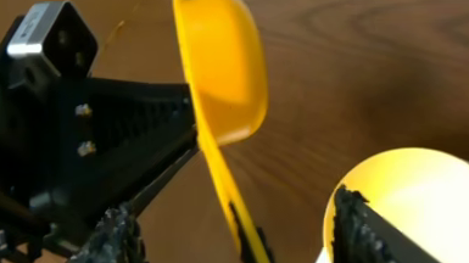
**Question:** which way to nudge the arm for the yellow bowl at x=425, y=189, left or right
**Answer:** right

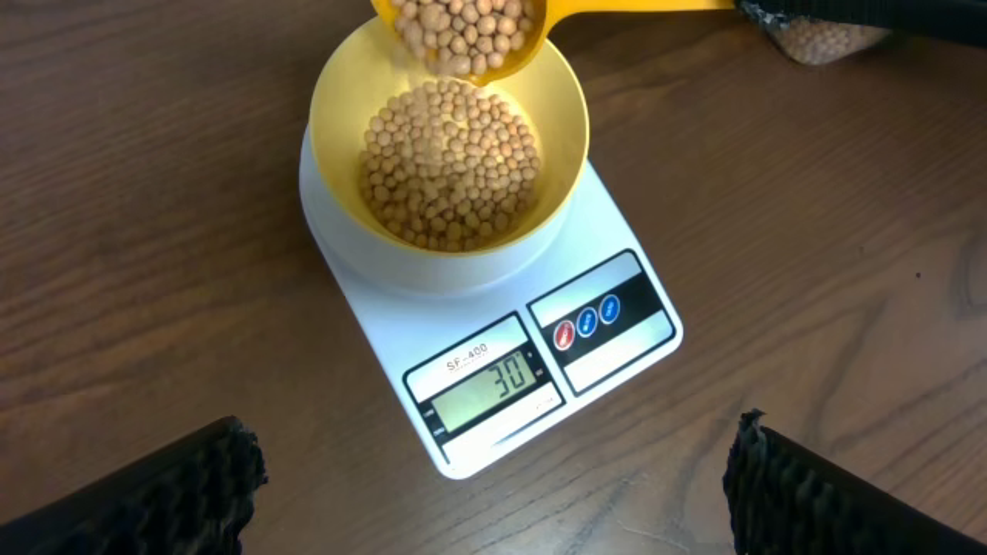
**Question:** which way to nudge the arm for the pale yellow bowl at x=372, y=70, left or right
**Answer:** left

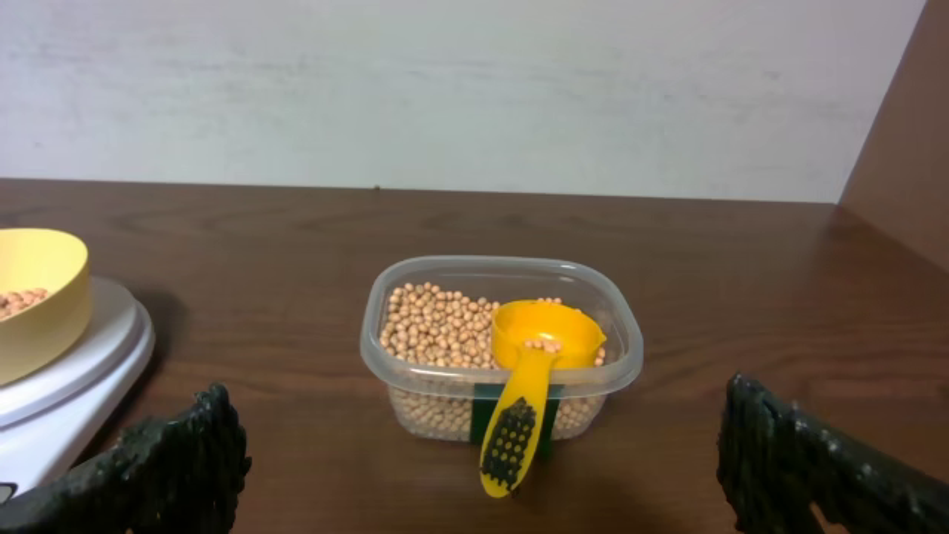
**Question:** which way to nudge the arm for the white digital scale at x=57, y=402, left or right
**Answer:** left

